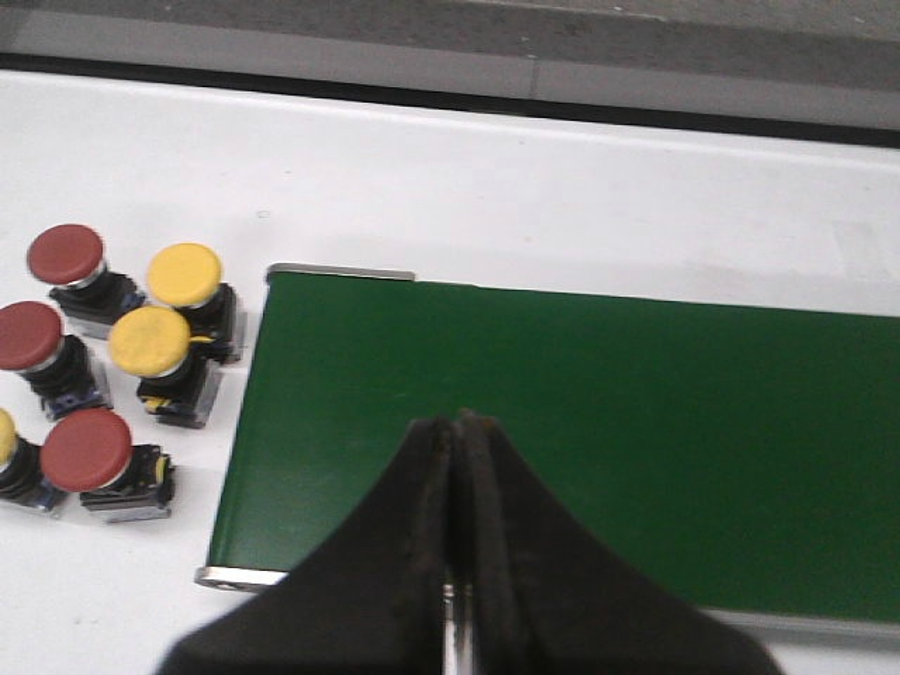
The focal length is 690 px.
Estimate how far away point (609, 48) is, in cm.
46.7
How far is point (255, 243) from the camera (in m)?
0.45
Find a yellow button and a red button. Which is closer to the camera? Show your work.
Yellow button: pixel (186, 270), depth ≈ 35.3 cm
Red button: pixel (86, 453), depth ≈ 30.2 cm
Comparison: 30.2 < 35.3
Closer to the camera: red button
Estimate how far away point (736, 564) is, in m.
0.30
